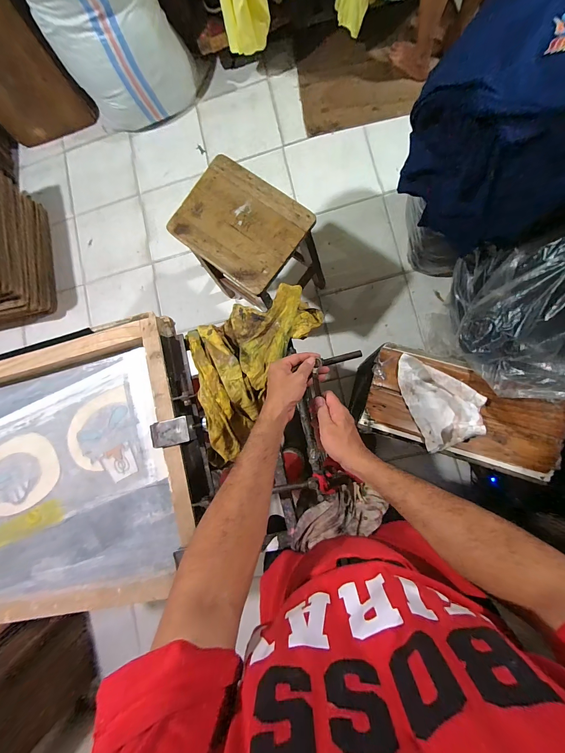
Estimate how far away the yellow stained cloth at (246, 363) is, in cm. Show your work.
Edges: (299, 286), (206, 431)
True size ≈ 36.5 cm
Size in the image = √((299 − 206)² + (431 − 286)²) = 172 px
Focal length ≈ 290 px
Distance from the camera = focal length × true size ÷ size in the image = 290 × 36.5 ÷ 172 = 61.5 cm
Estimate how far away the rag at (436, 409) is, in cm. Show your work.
Edges: (431, 366), (431, 453)
True size ≈ 21.8 cm
Size in the image = 453 − 366 = 87 px
Distance from the camera = focal length × true size ÷ size in the image = 290 × 21.8 ÷ 87 = 72.7 cm
